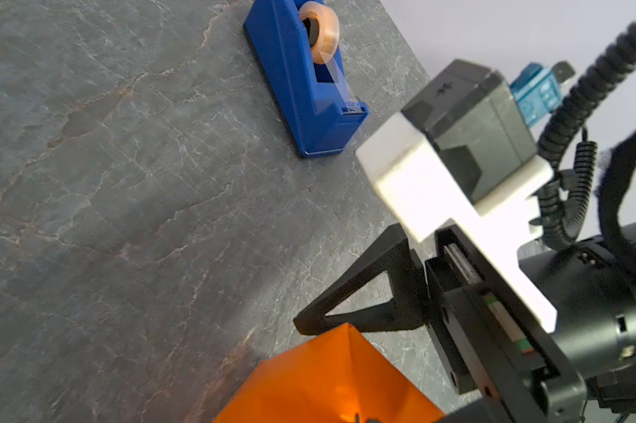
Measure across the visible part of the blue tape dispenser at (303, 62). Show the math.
Real span ≈ 7.6 cm
Edges: (267, 79), (337, 48)
Span in the image = sqrt((337 - 267)^2 + (79 - 48)^2) = 77 px
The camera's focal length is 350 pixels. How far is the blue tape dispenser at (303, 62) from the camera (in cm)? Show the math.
Distance = focal length * real span / span in the image = 350 * 7.6 / 77 = 34.5 cm
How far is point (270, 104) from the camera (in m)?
0.359
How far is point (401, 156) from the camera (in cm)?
9.8
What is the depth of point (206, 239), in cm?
27.3
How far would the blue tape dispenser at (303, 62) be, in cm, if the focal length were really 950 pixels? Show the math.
Distance = focal length * real span / span in the image = 950 * 7.6 / 77 = 93.8 cm
